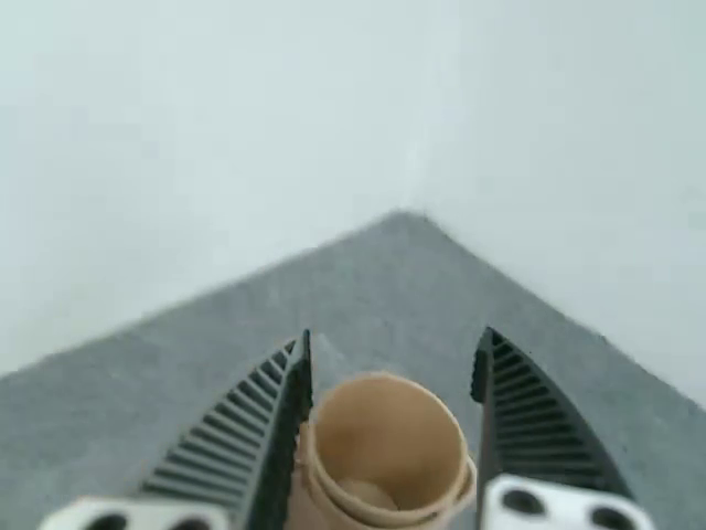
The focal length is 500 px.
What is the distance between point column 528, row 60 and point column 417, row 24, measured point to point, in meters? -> About 0.131 m
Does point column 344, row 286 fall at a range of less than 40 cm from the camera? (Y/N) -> N
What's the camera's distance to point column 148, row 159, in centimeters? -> About 41.0 cm
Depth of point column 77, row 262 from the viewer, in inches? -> About 16.3 in
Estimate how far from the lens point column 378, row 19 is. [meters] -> About 0.521 m
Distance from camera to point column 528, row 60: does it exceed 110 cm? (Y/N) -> N
